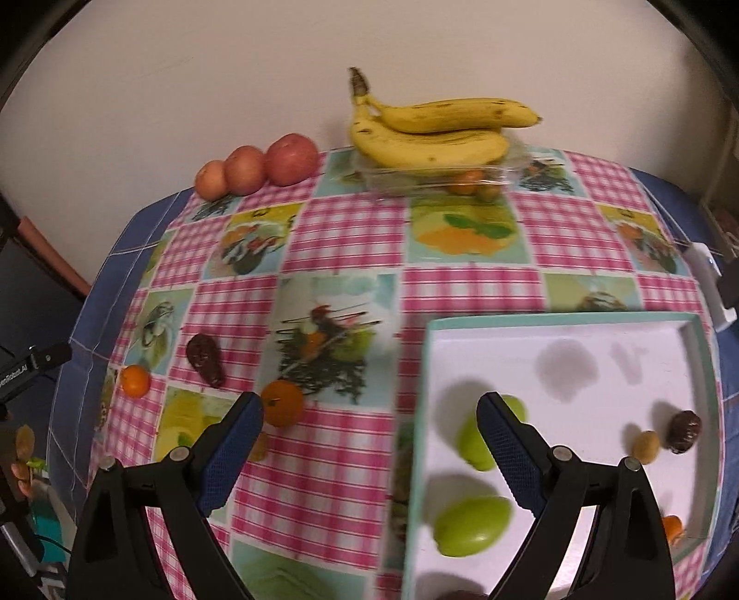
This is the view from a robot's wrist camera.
Q1. Give me the range from the camera to point (311, 515).
A1. About 169mm.

Q2. Give me the range from the camera to point (421, 259).
A2. About 246mm.

Q3. Give me the range from the camera to point (427, 412).
A3. About 182mm.

Q4. Give me the range from the camera to point (239, 261).
A4. About 300mm.

Q5. Give me the range from the camera to point (523, 272).
A5. About 218mm.

Q6. Give me the range from the camera to point (411, 326).
A6. About 224mm.

Q7. For this image, determine the depth of point (197, 255).
A7. About 328mm.

